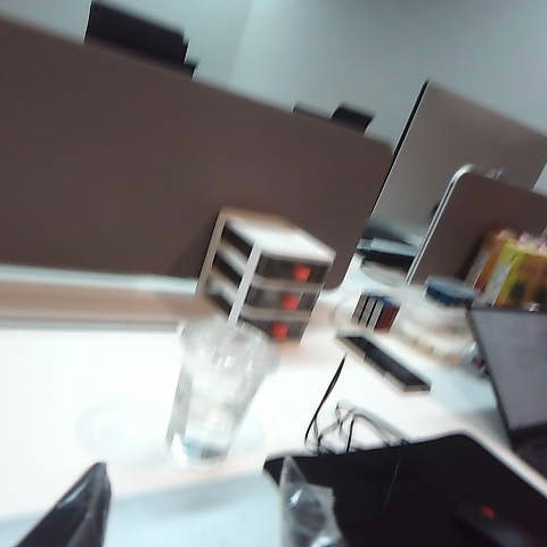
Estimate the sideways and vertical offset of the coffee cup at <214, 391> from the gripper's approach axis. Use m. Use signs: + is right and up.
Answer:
(-0.021, -0.238)
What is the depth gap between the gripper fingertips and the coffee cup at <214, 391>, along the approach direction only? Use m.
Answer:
0.291
